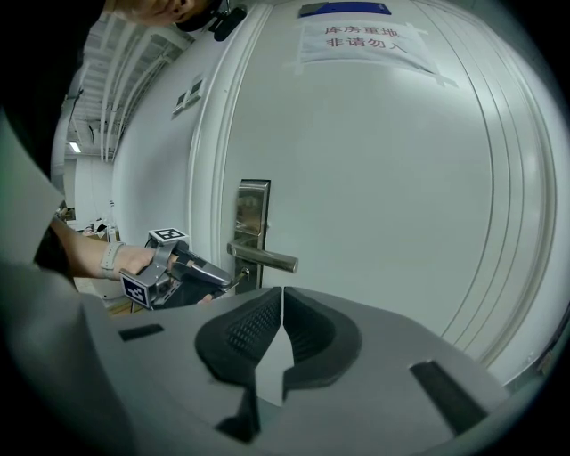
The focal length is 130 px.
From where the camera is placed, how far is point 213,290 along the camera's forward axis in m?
0.202

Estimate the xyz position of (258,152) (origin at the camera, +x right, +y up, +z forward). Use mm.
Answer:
(-54, 143, 252)

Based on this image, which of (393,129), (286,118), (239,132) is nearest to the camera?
(393,129)

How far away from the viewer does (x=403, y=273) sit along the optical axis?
17.4 cm

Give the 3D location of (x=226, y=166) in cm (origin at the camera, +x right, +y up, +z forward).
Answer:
(-13.7, 13.3, 28.6)

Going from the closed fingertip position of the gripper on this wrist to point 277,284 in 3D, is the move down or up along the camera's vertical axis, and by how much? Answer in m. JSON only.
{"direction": "down", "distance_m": 0.075}

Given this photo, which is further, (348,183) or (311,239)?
(311,239)

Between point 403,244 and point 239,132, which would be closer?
point 403,244

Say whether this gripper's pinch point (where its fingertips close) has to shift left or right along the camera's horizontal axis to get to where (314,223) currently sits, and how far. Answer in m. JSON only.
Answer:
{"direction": "right", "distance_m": 0.057}

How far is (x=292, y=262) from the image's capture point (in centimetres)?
18.5

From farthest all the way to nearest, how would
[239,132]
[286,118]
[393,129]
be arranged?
1. [239,132]
2. [286,118]
3. [393,129]

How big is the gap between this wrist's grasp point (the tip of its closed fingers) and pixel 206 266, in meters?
0.169

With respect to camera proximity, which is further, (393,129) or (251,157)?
(251,157)

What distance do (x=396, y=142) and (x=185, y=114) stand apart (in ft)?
2.101

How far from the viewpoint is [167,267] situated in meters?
0.177

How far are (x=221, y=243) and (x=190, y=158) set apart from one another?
9.87 inches

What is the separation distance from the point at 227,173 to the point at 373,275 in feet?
1.182

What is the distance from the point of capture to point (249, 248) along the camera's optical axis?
0.222 metres

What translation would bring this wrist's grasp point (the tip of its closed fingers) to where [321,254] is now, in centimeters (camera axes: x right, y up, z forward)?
(7.1, -0.1, 11.8)

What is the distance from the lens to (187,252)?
21.4cm

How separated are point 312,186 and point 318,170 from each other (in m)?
0.029

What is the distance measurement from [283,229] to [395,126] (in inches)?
10.61

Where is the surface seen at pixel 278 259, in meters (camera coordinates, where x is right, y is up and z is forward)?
(-0.010, -0.054, 0.195)

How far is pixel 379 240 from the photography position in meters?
0.188

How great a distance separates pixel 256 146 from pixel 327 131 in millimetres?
143

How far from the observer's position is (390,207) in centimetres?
17.7

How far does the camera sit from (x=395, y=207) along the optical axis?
6.85 inches
